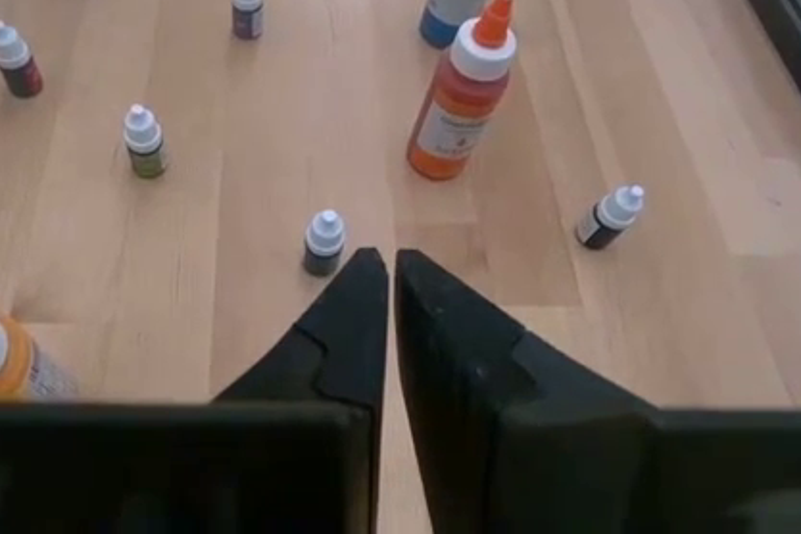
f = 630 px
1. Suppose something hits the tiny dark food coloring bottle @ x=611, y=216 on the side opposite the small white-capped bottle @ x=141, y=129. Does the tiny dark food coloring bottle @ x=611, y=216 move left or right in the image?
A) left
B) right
A)
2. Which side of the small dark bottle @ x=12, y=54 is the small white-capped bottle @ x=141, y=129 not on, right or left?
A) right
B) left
B)
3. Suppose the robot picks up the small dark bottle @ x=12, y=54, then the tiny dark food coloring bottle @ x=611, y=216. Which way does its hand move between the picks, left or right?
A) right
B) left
A)
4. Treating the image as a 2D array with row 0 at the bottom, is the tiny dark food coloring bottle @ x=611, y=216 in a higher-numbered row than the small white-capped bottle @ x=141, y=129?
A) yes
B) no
B)
